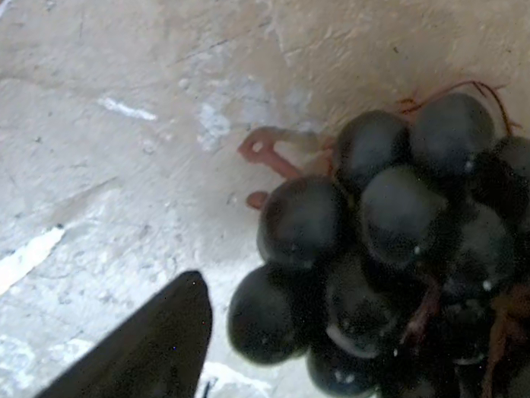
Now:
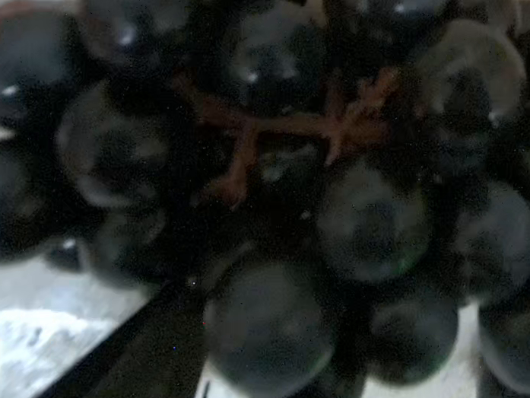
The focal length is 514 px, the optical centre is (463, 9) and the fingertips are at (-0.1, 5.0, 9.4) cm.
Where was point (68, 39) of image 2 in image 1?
[335, 216]
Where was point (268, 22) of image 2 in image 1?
[478, 229]
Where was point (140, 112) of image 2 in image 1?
[383, 288]
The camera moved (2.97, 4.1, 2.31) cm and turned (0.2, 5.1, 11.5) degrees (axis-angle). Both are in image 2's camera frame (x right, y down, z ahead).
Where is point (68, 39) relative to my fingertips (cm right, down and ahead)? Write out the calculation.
Same point in image 1: (335, 216)
Lens distortion: small
With the camera's turn undone = (335, 216) rotated by (-0.2, -5.1, -11.5) degrees = (331, 249)
Disparity in x = 331 - 68 = 263 px
Pixels from centre = 331 - 463 = -132 px
Depth = (focal length * move right - pixels from centre * move ahead) / disparity = (514 * 2.97 - (-132) * 2.31) / 263 = (1526.58 - (-304.92)) / 263 = 1831.5 / 263 = 7.0 cm
Right of the camera = (x - centre x) * depth / focal length = (68 - 463) * 7.0 / 514 = -5.4 cm
Down from the camera = (y - centre y) * depth / focal length = (39 - 9) * 7.0 / 514 = 0.4 cm
From the fingertips = (right, down, depth) - fingertips = (-5.4, 0.4, 7.0) - (-0.1, 5.0, 9.4) = (-5.3, -4.6, -2.4) cm
Between the fingers? no
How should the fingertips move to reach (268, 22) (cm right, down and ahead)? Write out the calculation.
Same point in image 1: (478, 229)
Lens distortion: small, but non-square pixels can throw off triangulation
Depth ≈ 7.5 cm
Right of the camera = (x - centre x) * depth / focal length = (268 - 463) * 7.5 / 514 = -2.8 cm
Down from the camera = (y - centre y) * depth / focal length = (22 - 9) * 7.5 / 514 = 0.2 cm
From the fingertips = (right, down, depth) - fingertips = (-2.8, 0.2, 7.5) - (-0.1, 5.0, 9.4) = (-2.7, -4.8, -1.9) cm
Between the fingers? no
